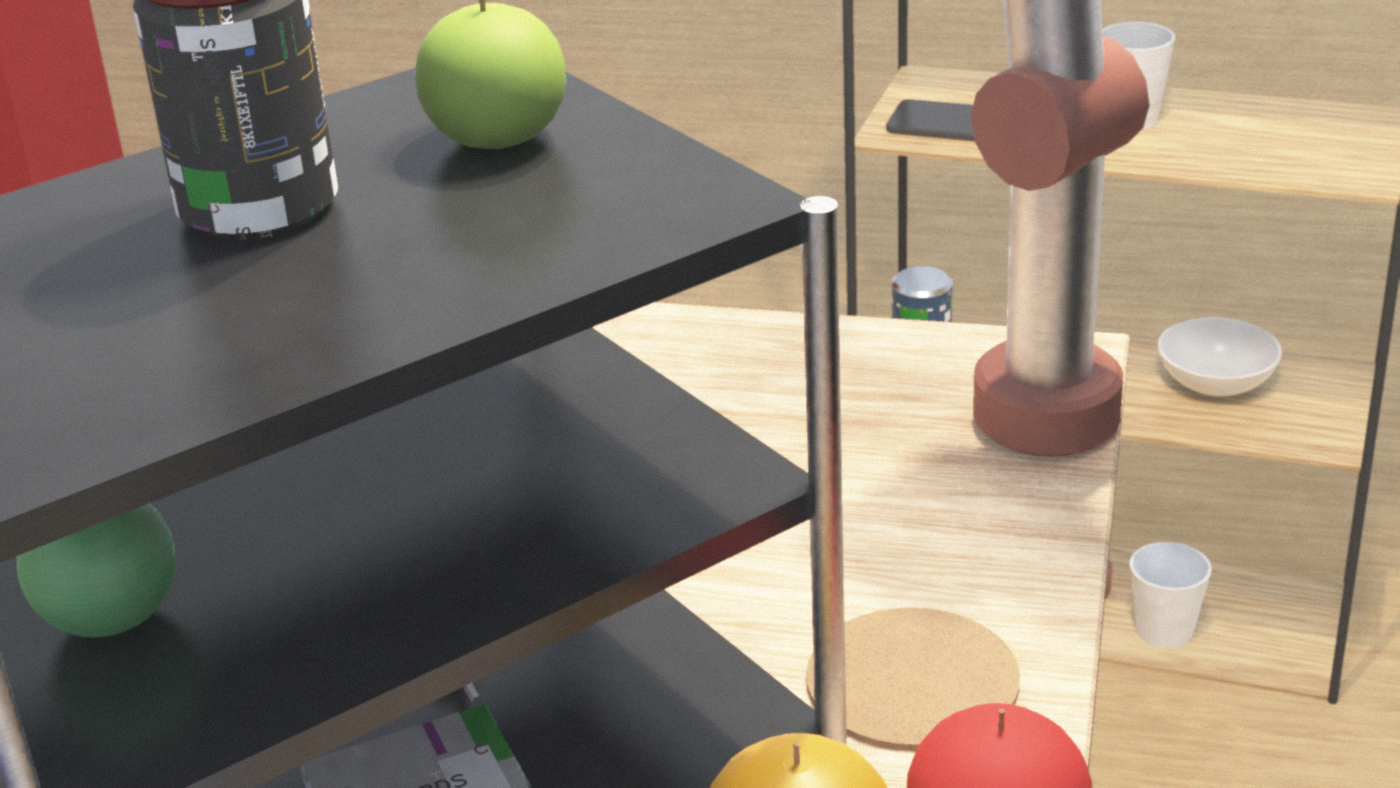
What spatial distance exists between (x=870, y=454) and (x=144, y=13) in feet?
1.712

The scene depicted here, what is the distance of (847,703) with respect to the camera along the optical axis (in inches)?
37.52

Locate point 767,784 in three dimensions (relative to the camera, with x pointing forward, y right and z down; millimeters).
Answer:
(808, 27, 155)

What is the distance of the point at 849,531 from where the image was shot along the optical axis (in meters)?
1.077

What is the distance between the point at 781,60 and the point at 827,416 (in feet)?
10.192

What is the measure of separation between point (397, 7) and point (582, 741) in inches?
136.81

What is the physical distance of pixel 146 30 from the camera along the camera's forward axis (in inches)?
29.46

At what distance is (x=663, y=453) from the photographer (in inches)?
34.84

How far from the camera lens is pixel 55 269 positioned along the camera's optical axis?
776mm

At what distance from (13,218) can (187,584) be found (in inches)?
6.39

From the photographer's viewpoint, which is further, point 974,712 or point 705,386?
point 705,386

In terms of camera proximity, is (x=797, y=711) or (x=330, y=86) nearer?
(x=797, y=711)

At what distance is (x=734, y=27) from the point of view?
4025 mm

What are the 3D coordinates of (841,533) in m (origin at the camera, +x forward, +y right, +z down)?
(0.867, 0.060, 0.059)

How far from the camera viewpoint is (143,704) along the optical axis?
75.8 centimetres

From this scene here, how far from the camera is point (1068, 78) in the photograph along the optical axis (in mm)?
1027

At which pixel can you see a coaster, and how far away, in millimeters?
[918, 673], 969 millimeters

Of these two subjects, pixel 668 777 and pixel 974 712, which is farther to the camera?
pixel 668 777
